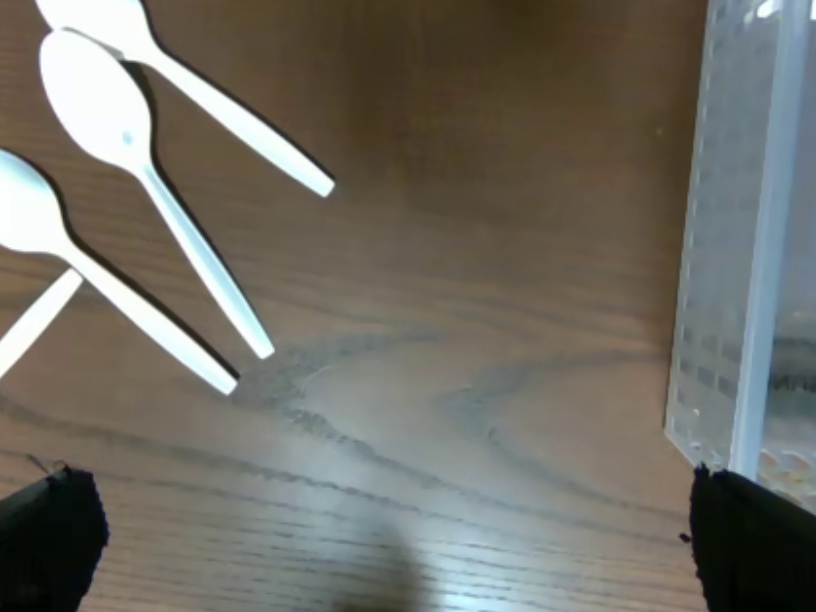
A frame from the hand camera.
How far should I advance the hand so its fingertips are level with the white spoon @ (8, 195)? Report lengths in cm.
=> about 20.5 cm
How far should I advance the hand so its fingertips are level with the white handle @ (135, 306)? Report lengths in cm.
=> about 18.5 cm
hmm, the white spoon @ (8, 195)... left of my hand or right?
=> left
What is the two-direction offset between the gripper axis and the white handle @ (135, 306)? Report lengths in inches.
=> left 4.6 in, then down 2.6 in
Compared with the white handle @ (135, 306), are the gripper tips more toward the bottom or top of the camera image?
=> bottom
